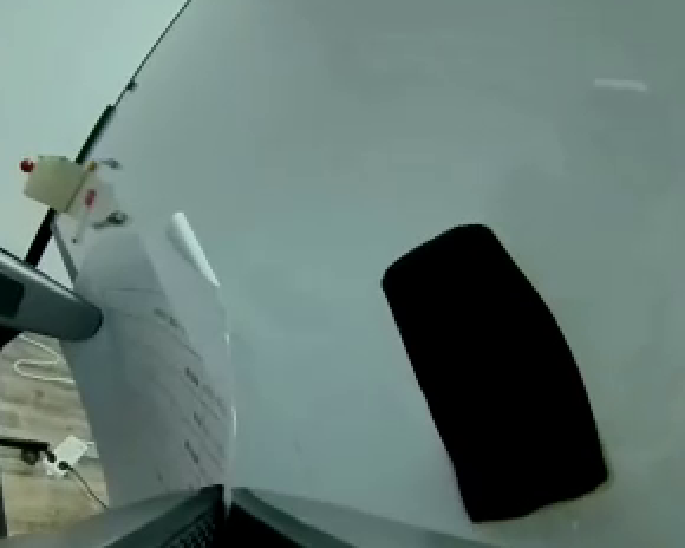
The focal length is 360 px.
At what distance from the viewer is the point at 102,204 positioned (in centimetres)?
49.8

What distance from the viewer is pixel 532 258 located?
0.168 m

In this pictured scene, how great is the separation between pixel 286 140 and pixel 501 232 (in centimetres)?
19.2

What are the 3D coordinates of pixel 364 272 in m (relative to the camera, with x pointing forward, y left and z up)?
(0.207, -0.013, 0.001)

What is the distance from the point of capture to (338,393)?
0.183m

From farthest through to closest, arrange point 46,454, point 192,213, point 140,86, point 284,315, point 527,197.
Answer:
point 46,454 → point 140,86 → point 192,213 → point 284,315 → point 527,197

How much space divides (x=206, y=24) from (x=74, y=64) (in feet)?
1.586

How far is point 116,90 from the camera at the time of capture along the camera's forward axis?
2.521ft

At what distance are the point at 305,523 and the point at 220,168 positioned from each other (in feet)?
1.069

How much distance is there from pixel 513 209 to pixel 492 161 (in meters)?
0.032

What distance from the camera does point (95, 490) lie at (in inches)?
37.98

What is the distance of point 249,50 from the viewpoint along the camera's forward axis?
1.380ft

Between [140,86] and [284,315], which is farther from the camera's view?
[140,86]

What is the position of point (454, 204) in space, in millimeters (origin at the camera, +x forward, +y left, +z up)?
(198, -60, 37)

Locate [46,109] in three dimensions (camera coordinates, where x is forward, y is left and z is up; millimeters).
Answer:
(712, 759, 484)

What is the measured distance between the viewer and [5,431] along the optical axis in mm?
874

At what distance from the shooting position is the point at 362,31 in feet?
1.017

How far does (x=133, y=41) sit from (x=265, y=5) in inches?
22.63

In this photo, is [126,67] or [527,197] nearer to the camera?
[527,197]

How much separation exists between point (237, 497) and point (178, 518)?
0.76 inches

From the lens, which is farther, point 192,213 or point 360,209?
point 192,213

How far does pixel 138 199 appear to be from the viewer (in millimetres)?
418

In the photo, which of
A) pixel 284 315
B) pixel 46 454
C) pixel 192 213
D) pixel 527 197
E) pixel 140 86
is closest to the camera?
pixel 527 197
